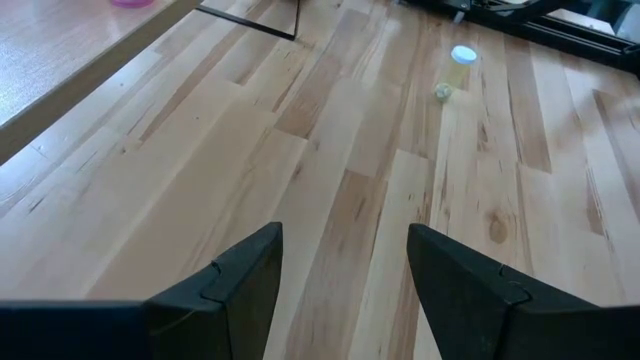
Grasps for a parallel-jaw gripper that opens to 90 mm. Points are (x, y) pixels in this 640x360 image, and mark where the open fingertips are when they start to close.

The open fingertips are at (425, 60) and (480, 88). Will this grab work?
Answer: Yes

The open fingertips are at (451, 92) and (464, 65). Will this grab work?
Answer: Yes

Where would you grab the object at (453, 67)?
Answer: [[433, 66], [469, 84]]

